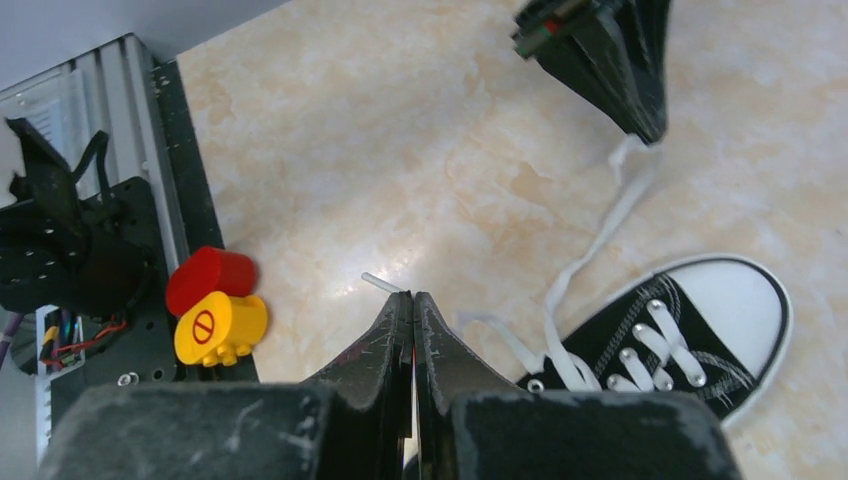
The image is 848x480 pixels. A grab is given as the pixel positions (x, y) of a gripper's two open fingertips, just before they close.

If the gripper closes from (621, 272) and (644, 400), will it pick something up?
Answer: Yes

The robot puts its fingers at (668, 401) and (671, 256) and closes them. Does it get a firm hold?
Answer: Yes

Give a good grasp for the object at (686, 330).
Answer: [[648, 403], [652, 258]]

